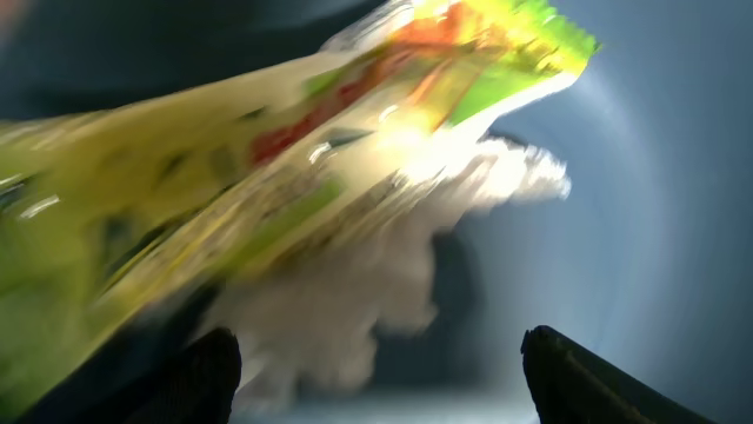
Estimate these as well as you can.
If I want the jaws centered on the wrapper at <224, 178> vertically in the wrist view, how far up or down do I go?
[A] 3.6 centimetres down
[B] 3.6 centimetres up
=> B
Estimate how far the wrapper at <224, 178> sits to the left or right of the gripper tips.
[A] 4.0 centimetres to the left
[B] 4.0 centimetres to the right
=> A
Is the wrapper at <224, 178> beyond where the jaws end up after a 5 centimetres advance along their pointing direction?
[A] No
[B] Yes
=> A
